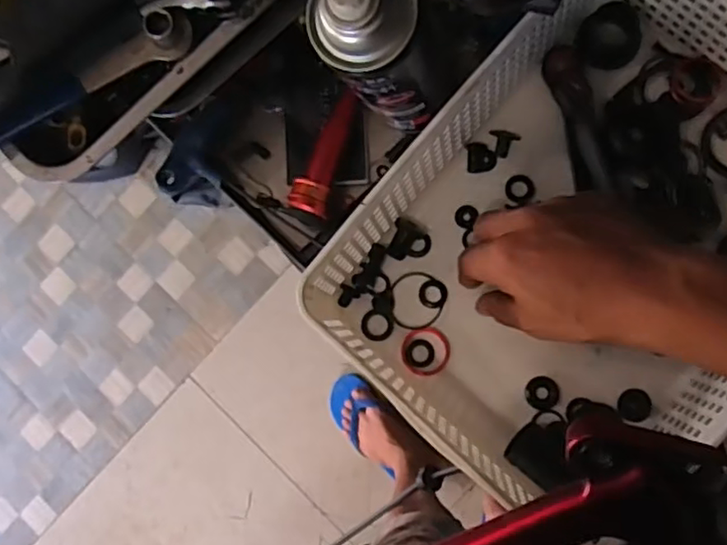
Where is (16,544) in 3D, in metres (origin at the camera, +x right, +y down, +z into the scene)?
(-0.777, 0.613, 1.472)

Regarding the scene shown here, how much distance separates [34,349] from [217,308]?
430 mm

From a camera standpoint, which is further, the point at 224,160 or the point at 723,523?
the point at 224,160

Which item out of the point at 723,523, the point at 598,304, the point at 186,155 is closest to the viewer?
the point at 598,304

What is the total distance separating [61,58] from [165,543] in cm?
124.3

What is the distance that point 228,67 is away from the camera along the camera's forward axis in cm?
47.1

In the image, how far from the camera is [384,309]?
461mm

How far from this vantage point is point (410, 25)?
0.349 m

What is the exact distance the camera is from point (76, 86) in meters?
0.450

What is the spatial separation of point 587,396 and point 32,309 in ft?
4.594

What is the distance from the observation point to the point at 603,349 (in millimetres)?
438

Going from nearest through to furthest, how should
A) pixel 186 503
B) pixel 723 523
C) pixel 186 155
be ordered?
pixel 723 523 → pixel 186 155 → pixel 186 503

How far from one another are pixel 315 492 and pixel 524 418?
101.3cm

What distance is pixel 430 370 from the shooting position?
1.496 ft

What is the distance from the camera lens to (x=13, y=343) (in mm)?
1502

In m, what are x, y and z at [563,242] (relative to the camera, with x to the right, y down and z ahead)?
(0.108, -0.016, 0.340)

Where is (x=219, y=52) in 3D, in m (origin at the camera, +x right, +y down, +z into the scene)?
(-0.099, -0.153, 0.454)

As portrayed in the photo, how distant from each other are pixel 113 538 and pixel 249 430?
1.255 ft

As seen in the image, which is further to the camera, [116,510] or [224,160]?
[116,510]

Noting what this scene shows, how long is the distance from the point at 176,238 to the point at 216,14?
3.593 ft

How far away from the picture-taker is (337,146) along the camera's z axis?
487mm

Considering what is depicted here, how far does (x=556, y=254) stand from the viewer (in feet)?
1.117

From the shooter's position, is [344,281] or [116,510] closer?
[344,281]
